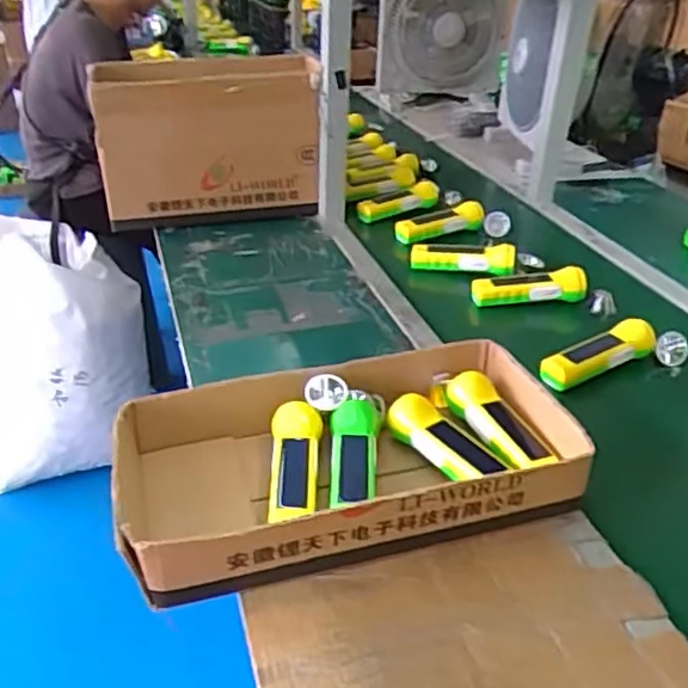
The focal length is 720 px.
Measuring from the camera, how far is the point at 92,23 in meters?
1.56

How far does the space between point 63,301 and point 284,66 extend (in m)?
0.74

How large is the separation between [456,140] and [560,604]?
4.568 ft

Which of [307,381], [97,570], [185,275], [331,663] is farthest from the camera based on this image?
[97,570]

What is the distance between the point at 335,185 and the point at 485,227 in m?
0.28

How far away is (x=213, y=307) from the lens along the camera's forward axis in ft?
3.37

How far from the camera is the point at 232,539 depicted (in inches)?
22.20

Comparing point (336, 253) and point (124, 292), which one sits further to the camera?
point (124, 292)

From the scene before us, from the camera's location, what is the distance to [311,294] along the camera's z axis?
1.06 metres

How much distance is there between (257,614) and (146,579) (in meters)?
0.09

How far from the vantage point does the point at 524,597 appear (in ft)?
2.01

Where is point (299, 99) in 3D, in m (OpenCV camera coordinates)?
(-0.074, -0.403, 1.186)

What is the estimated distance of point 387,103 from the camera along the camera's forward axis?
2.02 metres

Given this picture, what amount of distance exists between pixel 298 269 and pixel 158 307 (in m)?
1.06

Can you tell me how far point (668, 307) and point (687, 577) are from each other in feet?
1.32

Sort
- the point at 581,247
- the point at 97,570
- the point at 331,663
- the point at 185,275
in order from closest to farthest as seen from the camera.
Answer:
the point at 331,663 → the point at 185,275 → the point at 581,247 → the point at 97,570

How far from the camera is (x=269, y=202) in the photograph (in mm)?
1272

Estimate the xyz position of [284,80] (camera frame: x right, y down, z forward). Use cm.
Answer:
(-9.7, -43.1, 117.6)

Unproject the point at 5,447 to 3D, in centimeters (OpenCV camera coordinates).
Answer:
(-77.9, 23.8, 165.5)

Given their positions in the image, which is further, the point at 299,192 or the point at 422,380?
the point at 299,192

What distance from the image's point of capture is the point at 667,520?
0.91 m

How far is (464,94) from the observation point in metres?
2.03
